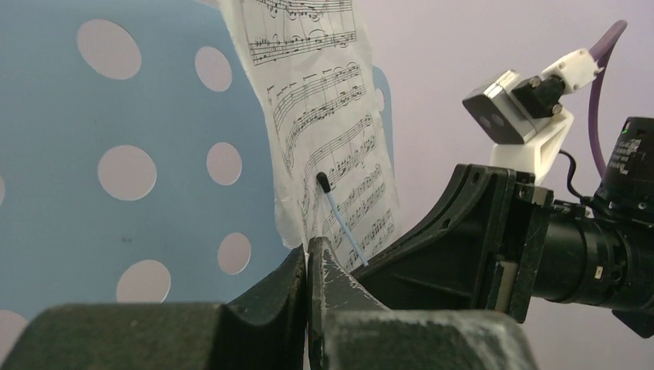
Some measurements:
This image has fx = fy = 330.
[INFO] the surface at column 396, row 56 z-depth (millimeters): 566
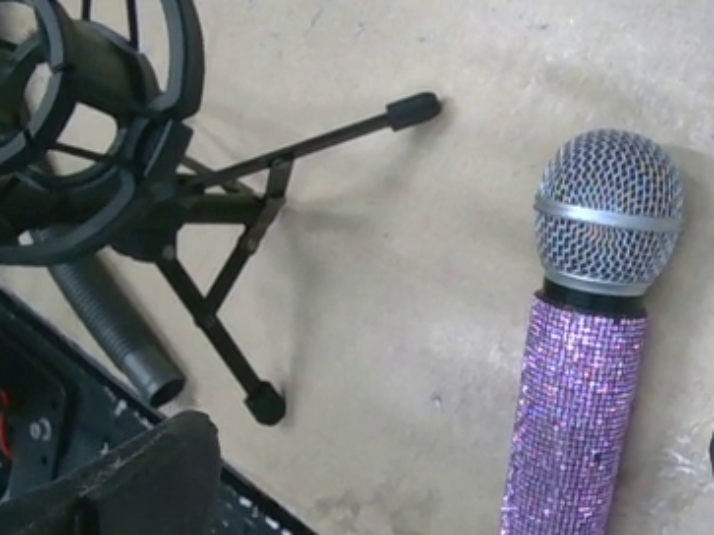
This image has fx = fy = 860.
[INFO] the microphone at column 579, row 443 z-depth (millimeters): 285
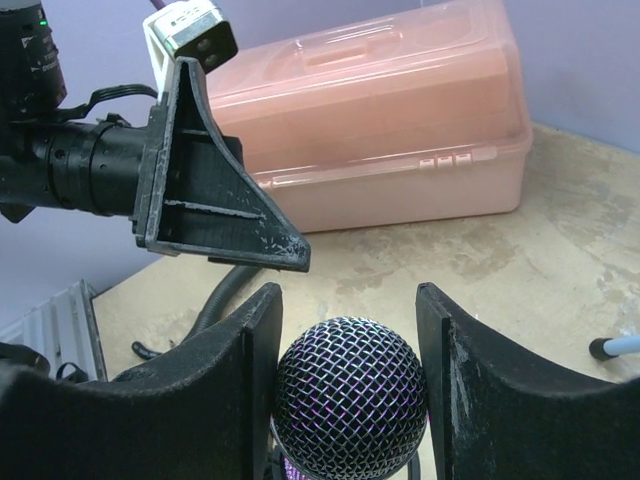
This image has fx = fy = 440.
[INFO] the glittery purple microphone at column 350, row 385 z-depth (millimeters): 114
